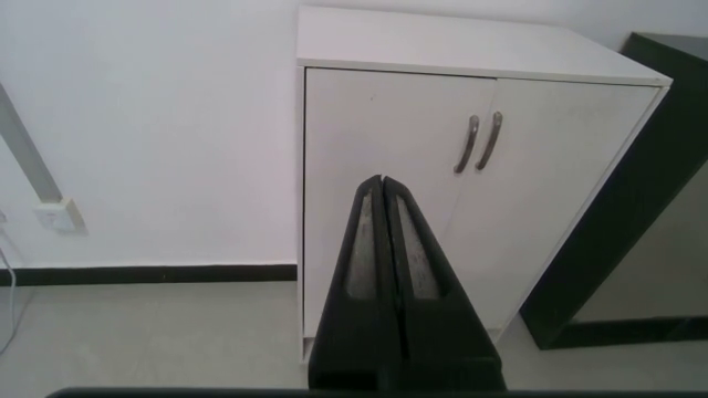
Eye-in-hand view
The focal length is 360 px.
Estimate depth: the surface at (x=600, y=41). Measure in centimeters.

Around 81.8cm.

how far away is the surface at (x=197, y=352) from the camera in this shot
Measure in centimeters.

Approximately 102.1cm.

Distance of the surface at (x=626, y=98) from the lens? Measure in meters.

I'd estimate 0.565m.

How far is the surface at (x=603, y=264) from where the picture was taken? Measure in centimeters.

Estimated at 87.6cm.

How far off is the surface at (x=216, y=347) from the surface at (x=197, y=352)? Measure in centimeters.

About 5.1cm.

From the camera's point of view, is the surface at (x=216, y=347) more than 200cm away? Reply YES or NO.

NO

